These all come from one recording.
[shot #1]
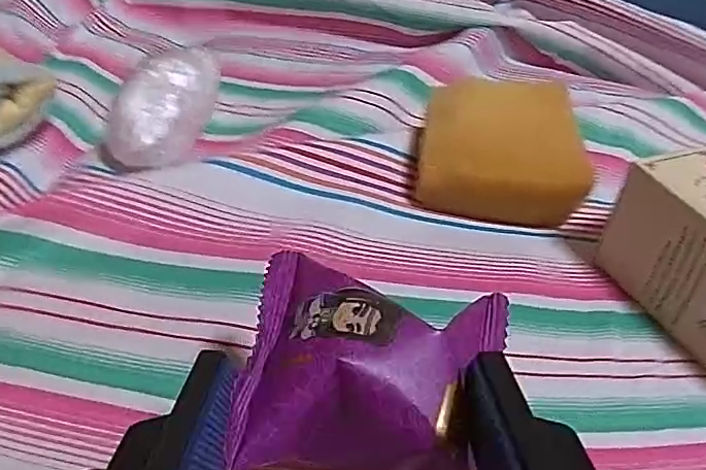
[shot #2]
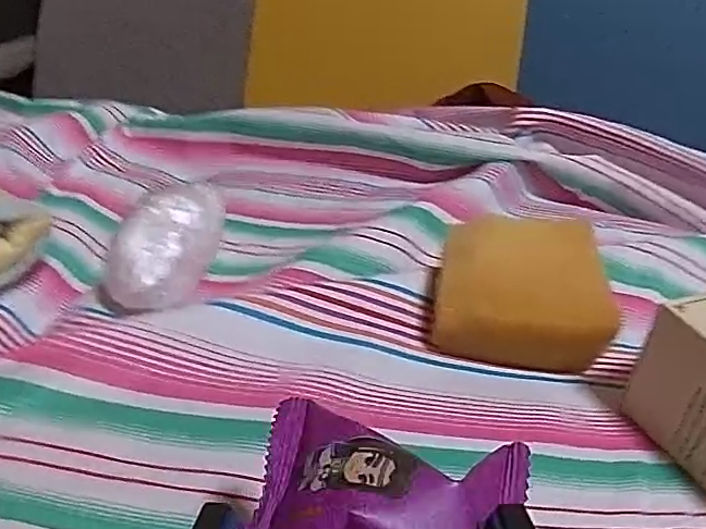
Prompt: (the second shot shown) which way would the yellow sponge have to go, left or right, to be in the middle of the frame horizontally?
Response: left

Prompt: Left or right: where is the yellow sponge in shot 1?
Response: right

